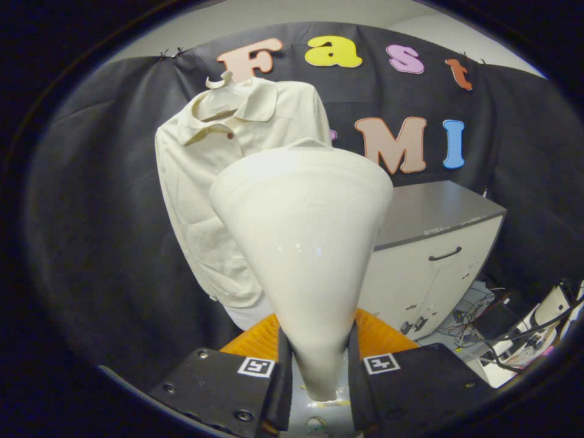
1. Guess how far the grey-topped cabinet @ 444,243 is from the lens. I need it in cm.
36.0 centimeters
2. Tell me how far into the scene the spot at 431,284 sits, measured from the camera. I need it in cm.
43.1 centimeters
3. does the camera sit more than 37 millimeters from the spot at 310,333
yep
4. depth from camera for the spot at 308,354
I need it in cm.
9.1 centimeters
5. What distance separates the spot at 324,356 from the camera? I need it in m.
0.089 meters
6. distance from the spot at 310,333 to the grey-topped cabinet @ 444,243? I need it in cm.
44.3 centimeters
